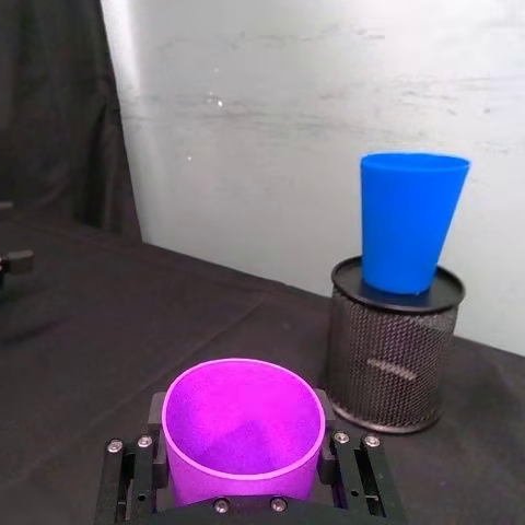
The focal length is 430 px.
max dimension of the blue cup located at (410,221) = 98 millimetres
closer to viewer the purple cup located at (243,430) vs the blue cup located at (410,221) = the purple cup
dist the purple cup located at (243,430) to the blue cup located at (410,221) = 162 millimetres
